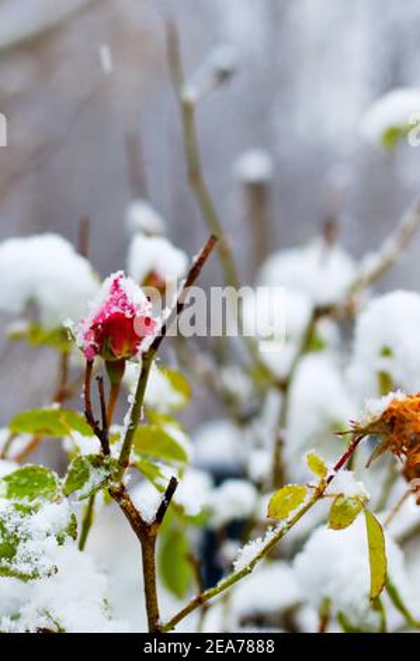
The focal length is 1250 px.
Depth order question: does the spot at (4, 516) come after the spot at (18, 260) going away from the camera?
No.
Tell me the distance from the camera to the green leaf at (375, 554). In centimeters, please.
That's 40.4 cm.
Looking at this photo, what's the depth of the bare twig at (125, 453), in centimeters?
Roughly 39.2 cm.
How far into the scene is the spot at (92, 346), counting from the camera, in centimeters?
40.7 cm, roughly.
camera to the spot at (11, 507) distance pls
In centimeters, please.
Estimated at 40.3 cm.
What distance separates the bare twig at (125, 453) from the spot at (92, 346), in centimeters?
3.9 cm
